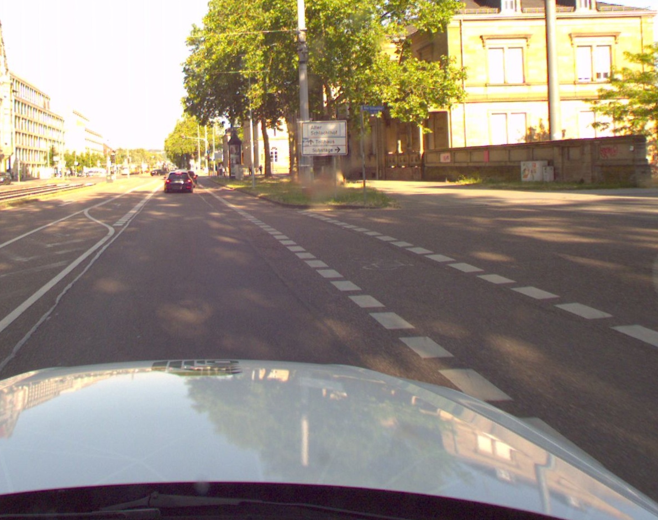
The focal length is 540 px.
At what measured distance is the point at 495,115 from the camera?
34.0 m

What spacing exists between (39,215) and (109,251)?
360 inches

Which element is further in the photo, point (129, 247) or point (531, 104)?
point (531, 104)

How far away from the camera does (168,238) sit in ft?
33.8

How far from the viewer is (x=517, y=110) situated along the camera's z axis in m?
34.0

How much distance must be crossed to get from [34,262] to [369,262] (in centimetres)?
502

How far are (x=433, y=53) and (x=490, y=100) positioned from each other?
4.39 metres

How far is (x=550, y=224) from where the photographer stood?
11673mm

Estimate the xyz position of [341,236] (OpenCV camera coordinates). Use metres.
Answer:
(0.14, -0.46, 10.82)

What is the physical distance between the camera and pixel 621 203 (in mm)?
14522

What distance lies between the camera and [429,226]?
39.6 feet

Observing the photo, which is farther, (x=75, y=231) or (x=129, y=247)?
(x=75, y=231)

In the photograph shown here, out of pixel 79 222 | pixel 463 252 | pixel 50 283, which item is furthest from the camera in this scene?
pixel 79 222

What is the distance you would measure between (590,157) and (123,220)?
16425 millimetres

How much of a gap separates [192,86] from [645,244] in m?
38.8

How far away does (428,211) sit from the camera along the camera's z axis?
49.5 feet

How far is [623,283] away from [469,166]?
74.4 ft

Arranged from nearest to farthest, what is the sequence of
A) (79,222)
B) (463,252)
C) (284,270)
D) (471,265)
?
1. (284,270)
2. (471,265)
3. (463,252)
4. (79,222)

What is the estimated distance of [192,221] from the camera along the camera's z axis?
13920 mm

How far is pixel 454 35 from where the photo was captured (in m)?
32.3

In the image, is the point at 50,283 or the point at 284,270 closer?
the point at 50,283

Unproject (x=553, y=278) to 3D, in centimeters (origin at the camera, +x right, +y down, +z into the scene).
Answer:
(245, 14, 722)

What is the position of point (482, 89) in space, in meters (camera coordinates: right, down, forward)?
(8.55, -9.89, 33.26)
